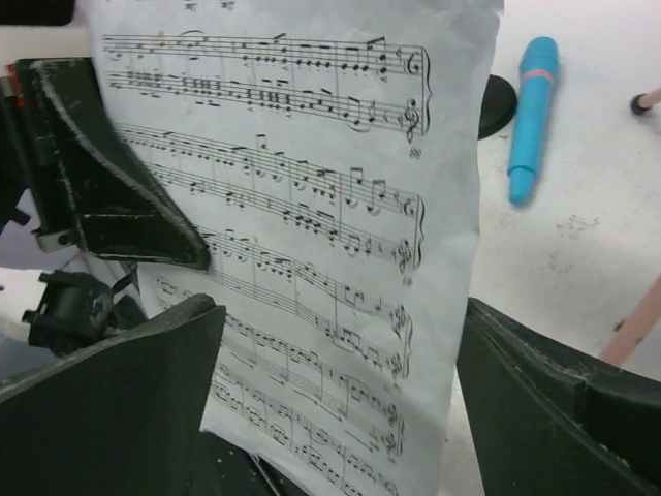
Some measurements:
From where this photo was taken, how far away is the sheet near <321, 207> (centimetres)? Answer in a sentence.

The depth of the sheet near <321, 207> is 17cm.

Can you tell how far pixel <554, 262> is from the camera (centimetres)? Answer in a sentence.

In camera coordinates, pixel <554, 262> has a depth of 42cm.

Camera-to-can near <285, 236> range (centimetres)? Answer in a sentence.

I can't see the can here.

